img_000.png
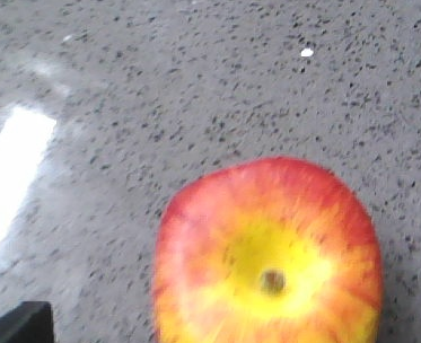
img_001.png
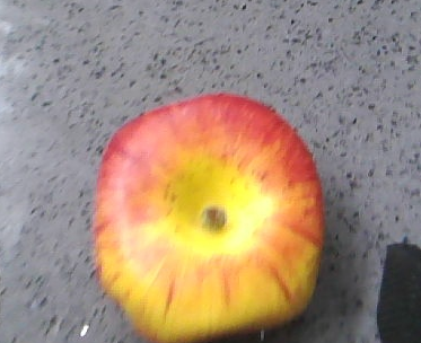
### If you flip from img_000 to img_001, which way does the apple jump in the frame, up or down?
up

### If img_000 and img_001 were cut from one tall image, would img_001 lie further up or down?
down

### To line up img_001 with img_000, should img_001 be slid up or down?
down

